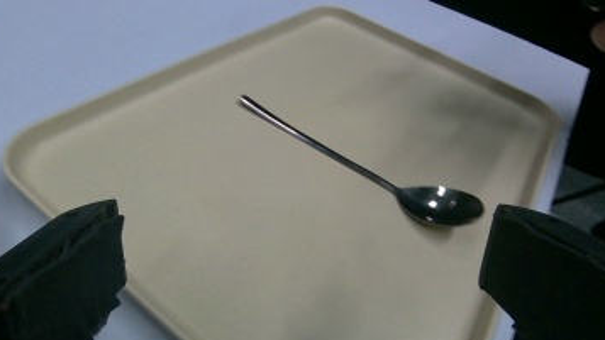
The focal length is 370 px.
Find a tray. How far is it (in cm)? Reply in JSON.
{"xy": [319, 295], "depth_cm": 18.8}
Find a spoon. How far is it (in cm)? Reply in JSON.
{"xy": [438, 205], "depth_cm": 23.2}
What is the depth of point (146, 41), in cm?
32.7
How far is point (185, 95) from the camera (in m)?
0.280
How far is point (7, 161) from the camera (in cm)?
20.0
